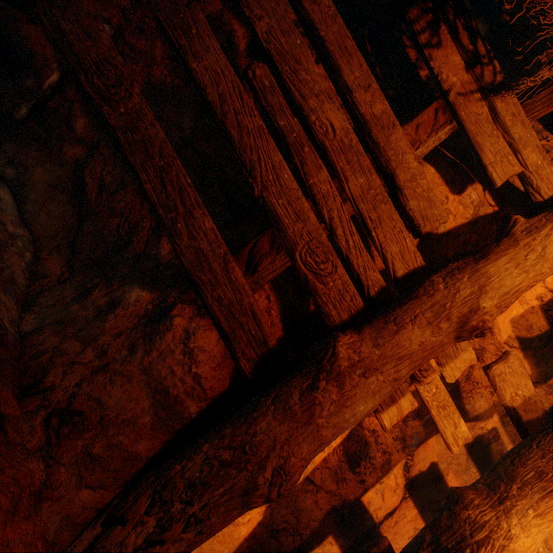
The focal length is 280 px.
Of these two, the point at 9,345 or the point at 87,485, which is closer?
the point at 87,485

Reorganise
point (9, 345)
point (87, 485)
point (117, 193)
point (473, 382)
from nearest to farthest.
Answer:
point (87, 485), point (9, 345), point (117, 193), point (473, 382)

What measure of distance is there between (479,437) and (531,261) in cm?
163

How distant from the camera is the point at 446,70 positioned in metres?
1.86

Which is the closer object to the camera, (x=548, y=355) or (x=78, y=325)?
(x=78, y=325)

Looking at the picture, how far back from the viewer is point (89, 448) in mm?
1108

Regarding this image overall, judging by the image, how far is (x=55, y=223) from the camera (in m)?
1.82

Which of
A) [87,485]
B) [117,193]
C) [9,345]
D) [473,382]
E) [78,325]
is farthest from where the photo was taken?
[473,382]

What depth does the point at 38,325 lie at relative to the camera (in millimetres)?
1377

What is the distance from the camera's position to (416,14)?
1854mm

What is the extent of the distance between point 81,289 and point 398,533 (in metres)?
3.01

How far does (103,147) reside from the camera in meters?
1.95

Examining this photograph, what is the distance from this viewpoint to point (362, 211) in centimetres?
165

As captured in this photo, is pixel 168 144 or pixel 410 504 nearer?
pixel 168 144

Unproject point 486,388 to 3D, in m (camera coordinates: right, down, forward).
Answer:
(1.67, 0.89, 2.19)

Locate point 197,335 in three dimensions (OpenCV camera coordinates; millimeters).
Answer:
(-401, 300, 1401)

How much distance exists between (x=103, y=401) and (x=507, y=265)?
208cm

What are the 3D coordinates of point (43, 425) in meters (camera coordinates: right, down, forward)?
(-0.89, 0.57, 1.06)

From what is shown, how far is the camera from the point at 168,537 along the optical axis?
104 cm

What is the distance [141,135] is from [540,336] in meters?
3.12

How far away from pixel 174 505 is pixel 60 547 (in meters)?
0.41

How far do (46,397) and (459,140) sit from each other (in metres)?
3.17

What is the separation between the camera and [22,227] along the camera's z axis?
1.75 m
